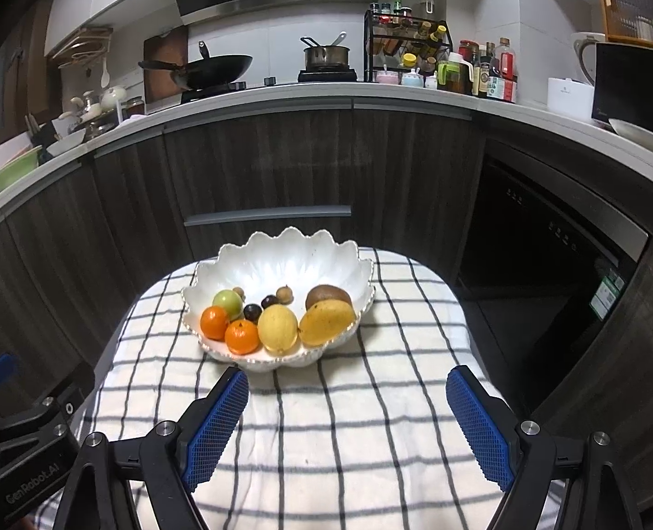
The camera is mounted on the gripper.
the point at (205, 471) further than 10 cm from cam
no
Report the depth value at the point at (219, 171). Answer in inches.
32.4 in from the camera.
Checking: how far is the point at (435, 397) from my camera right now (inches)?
Around 11.8 in.
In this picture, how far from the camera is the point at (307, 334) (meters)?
0.348 m or so.
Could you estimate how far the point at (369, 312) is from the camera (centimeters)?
About 43.2 cm.
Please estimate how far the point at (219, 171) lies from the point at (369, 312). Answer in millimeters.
About 675 mm apart.
